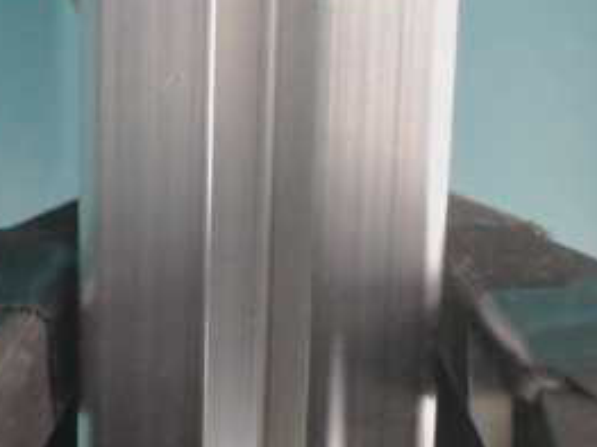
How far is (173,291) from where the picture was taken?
0.118m

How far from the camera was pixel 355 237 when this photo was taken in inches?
4.64

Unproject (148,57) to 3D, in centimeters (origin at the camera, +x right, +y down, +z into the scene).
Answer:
(-1.2, -1.3, 11.4)

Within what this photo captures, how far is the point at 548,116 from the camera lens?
31.4 centimetres

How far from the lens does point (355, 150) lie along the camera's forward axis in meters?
0.116

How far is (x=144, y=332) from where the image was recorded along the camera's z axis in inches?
4.67

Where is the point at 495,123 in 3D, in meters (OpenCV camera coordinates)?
(0.043, -0.022, 0.314)

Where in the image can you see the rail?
(259,184)

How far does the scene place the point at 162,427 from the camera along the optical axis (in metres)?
0.121

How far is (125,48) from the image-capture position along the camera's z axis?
11.3 centimetres

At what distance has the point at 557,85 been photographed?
1.025ft
